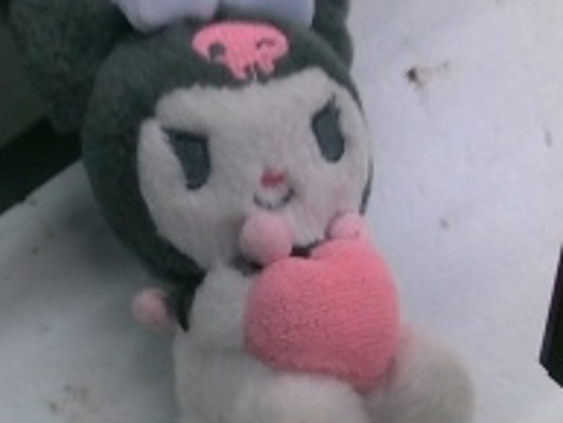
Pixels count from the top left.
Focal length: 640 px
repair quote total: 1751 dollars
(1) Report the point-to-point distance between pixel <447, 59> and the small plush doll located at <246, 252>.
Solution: 10.4cm.
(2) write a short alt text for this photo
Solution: a hooded plush character with a pink heart rests on a scuffed white surface.
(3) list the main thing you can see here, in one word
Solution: plush
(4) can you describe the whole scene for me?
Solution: a soft toy with a dark hood and a pale face is lying on a whitish surface that has a few brownish marks. it has a pink skull on its hood and a pink heart in front of its body. there are dark areas at the left and right edges of the picture.
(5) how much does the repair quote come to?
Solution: 1751 dollars
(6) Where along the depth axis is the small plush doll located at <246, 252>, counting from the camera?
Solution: 11.7cm.
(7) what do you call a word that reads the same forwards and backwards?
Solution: a palindrome
